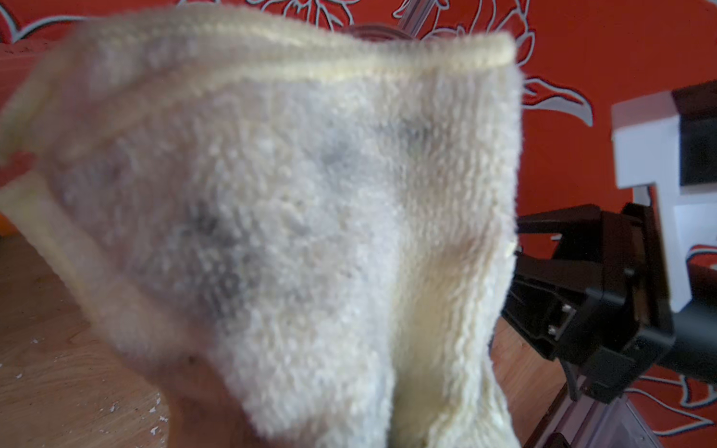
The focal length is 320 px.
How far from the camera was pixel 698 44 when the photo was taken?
438 millimetres

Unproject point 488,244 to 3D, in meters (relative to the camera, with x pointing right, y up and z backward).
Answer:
(0.025, -0.004, -0.065)

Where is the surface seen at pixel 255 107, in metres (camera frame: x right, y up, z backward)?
(-0.017, 0.018, -0.053)

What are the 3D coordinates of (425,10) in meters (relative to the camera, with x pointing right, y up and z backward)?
(0.141, 0.425, -0.715)

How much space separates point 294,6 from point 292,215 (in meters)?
0.621

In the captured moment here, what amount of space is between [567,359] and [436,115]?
198 millimetres

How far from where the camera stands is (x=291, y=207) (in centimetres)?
5.5

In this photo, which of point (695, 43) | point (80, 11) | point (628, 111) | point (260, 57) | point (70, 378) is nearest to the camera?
point (260, 57)

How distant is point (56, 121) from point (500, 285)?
0.090 meters

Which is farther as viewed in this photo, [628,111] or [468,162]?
[628,111]

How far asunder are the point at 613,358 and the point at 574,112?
517 mm

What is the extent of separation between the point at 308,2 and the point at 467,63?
617 millimetres

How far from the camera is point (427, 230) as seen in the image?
0.066 metres

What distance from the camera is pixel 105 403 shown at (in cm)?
28.1

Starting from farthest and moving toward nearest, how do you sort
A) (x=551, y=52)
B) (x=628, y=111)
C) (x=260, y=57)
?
(x=551, y=52), (x=628, y=111), (x=260, y=57)

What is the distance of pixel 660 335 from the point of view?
15.2cm

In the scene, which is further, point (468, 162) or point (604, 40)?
point (604, 40)

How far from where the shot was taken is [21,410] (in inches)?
10.01

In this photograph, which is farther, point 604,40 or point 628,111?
point 604,40

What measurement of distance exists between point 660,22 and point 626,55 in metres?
0.044

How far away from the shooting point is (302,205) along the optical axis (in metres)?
0.055

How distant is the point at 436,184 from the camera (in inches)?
2.53

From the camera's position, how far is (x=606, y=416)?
56.5 cm
